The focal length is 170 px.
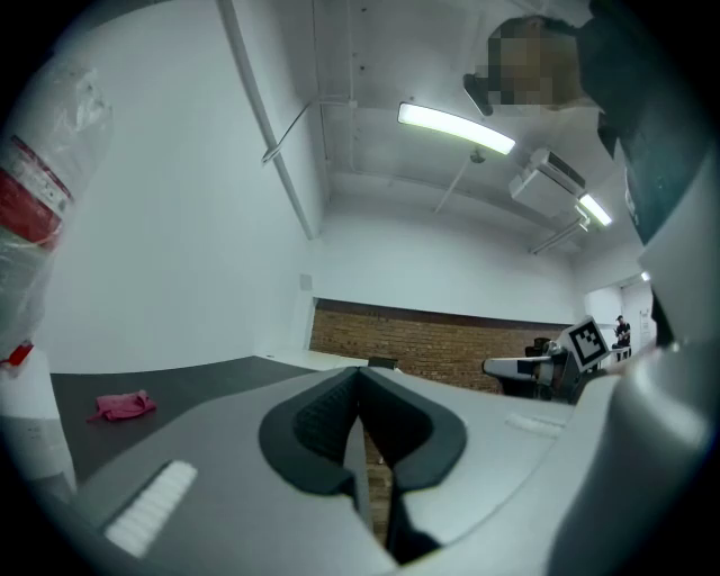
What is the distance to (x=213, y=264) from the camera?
65.4 cm

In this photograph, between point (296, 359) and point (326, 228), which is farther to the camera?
point (326, 228)

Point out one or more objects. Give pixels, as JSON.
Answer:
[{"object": "pink packet", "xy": [124, 405]}]

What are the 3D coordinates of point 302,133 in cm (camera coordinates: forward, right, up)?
(106.7, -42.6, 125.6)

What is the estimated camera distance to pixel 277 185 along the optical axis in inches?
41.38

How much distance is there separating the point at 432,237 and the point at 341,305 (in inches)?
59.27

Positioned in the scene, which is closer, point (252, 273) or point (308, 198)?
point (252, 273)

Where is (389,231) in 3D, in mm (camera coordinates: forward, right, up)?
(2150, 459, 748)

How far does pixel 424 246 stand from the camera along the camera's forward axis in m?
2.101

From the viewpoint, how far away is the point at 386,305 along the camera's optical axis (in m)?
1.913

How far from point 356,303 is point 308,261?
72.6 cm

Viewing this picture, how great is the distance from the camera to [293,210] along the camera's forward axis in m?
1.387

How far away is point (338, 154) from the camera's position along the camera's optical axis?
1.790m

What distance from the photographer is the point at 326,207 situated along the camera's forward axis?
222.7 cm

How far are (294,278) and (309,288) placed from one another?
0.871ft

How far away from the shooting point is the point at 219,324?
734mm

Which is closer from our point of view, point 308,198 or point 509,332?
point 308,198

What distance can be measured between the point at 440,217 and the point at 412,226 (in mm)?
513
